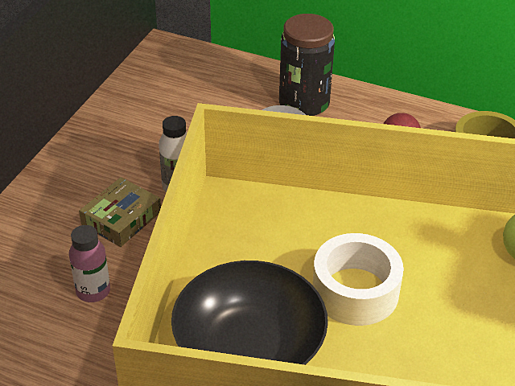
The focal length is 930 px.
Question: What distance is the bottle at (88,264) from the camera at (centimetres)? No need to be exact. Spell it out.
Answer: One hundred eight centimetres

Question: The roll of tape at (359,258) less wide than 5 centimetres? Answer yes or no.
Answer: No

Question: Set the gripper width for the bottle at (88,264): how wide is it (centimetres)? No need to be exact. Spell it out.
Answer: Four centimetres

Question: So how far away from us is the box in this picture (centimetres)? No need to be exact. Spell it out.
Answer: One hundred twenty centimetres

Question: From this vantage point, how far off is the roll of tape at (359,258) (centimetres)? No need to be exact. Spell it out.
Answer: One hundred fifteen centimetres

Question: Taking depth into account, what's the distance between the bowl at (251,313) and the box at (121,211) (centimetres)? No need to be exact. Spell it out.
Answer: Twenty-three centimetres

